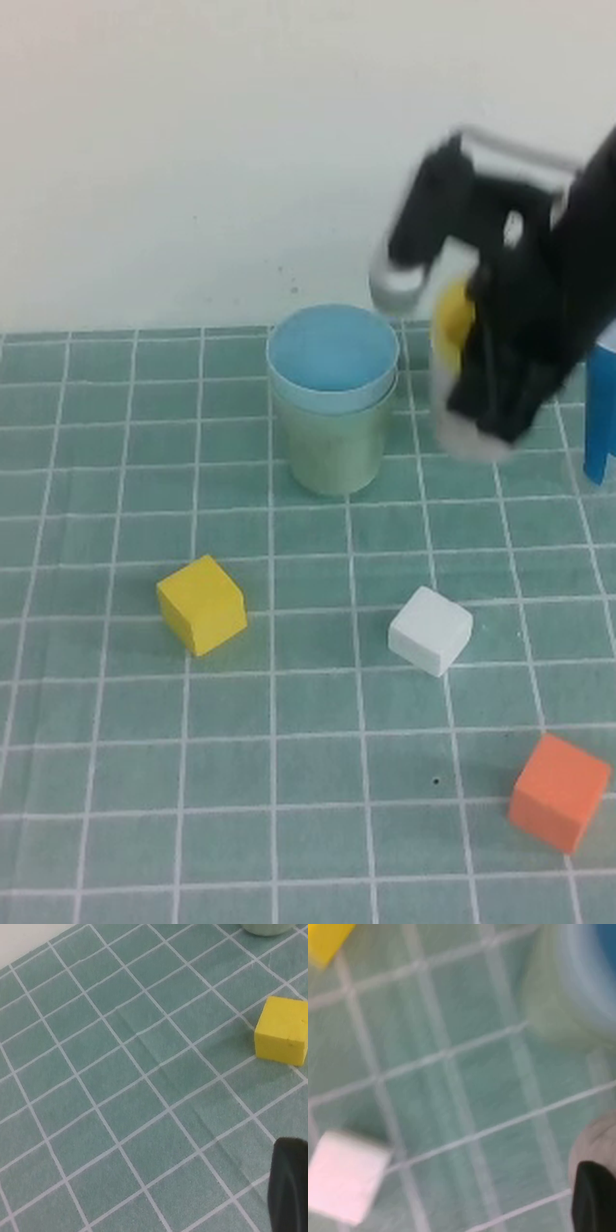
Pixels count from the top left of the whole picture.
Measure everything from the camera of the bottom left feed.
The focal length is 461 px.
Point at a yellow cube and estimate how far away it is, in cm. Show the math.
Location: (287, 1028)
Endpoints: (277, 1061), (290, 999)
Size in the image = √((290 − 277)² + (1061 − 999)²) = 63 px
True size ≈ 5.0 cm
Depth = focal length × true size ÷ size in the image = 461 × 5.0 ÷ 63 = 36.6 cm
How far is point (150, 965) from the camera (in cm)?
46.9
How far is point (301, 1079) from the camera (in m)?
0.36
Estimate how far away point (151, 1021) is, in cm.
42.9
